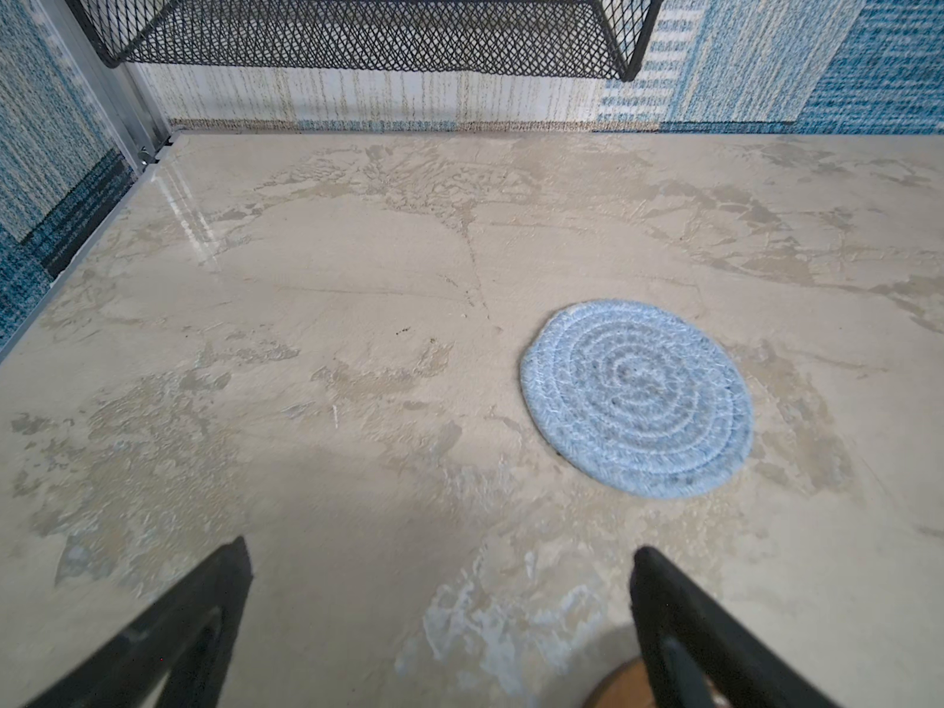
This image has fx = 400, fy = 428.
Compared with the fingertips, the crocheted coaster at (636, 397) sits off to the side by 10 cm right.
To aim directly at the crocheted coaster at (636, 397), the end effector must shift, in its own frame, down.
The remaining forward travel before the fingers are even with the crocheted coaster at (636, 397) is 10 cm.
